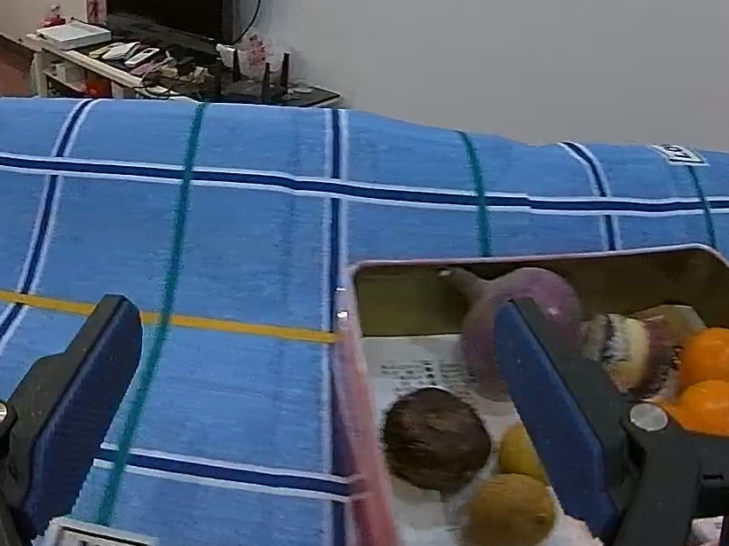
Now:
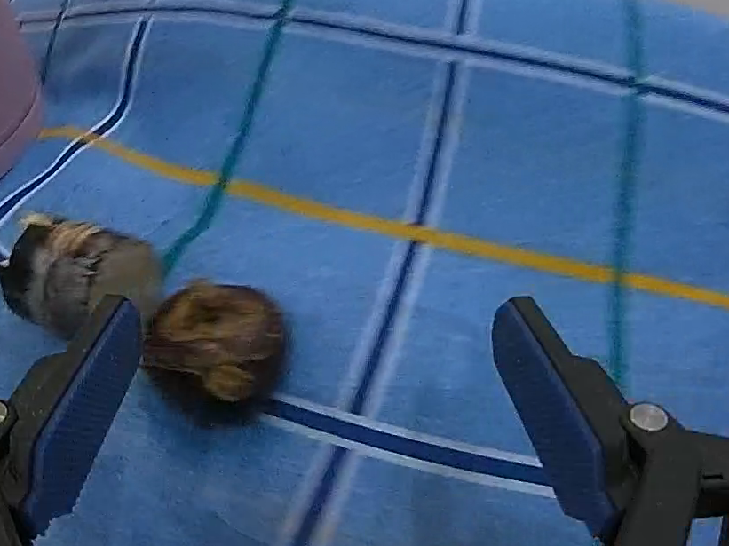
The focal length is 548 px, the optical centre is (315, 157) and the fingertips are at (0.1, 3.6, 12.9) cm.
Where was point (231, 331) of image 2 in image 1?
out of view
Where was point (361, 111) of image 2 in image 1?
out of view
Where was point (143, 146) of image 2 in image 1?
out of view
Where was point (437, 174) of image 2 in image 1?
[38, 256]
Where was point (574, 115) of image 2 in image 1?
[138, 203]
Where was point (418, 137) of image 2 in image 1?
[29, 231]
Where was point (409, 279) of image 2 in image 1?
[8, 326]
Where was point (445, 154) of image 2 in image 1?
[44, 241]
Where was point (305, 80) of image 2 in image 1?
out of view
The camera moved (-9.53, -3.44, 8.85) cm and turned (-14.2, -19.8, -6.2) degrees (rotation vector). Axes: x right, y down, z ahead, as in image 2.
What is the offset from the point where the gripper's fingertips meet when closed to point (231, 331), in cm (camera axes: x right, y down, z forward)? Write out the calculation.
In image 1: out of view, so can't triangulate
Estimated depth ≈ 13.9 cm
Right of the camera ≈ -2.2 cm
Down from the camera ≈ 4.6 cm
Offset = (right, down, depth) − fingertips = (-2.2, 4.6, 13.9) − (0.1, 3.6, 12.9) = (-2.3, 1.0, 1.0) cm
Between the fingers? maybe
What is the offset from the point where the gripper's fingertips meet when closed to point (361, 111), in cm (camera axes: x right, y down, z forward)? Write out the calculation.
In image 1: out of view, so can't triangulate
Estimated depth ≈ 21.8 cm
Right of the camera = (x − centre x) × depth ÷ focal length = (361 − 315) × 21.8 ÷ 548 = 1.8 cm
Down from the camera = (y − centre y) × depth ÷ focal length = (111 − 157) × 21.8 ÷ 548 = -1.8 cm
Offset = (right, down, depth) − fingertips = (1.8, -1.8, 21.8) − (0.1, 3.6, 12.9) = (1.7, -5.4, 8.9) cm
Between the fingers? no
